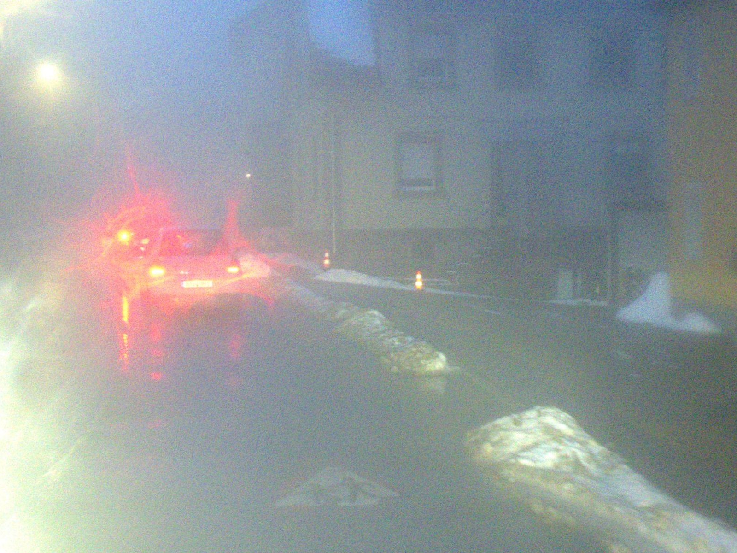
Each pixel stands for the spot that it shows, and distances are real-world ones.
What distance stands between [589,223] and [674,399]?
1010 inches

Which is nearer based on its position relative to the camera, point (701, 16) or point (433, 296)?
point (701, 16)

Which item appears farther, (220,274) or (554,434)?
(220,274)

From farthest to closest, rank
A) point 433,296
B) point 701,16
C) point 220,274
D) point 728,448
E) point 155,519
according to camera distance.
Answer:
point 433,296 > point 701,16 > point 220,274 > point 728,448 > point 155,519

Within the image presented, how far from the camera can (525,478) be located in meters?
10.1

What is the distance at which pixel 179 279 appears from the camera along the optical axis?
25612 mm

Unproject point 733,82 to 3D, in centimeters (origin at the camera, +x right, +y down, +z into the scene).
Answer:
(607, -321, 2623)

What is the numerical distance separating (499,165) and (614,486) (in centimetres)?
3014

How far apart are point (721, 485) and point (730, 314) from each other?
669 inches

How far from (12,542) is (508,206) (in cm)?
3255

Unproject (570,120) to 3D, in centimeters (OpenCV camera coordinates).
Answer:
(514, -395, 4024)

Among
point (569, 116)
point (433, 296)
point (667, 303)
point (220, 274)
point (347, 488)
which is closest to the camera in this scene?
point (347, 488)

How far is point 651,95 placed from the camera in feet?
132

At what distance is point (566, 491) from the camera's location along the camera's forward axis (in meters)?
9.64

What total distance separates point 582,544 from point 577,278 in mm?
31675

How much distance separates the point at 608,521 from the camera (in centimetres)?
884

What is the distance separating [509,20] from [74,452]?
2999 centimetres

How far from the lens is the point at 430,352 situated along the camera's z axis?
673 inches

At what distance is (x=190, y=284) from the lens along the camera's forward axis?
2556 centimetres

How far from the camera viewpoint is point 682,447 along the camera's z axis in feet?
39.6

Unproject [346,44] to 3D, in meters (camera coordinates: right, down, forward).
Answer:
(-0.55, -5.84, 40.09)

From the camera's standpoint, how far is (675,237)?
3417cm

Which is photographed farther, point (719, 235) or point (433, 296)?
point (433, 296)
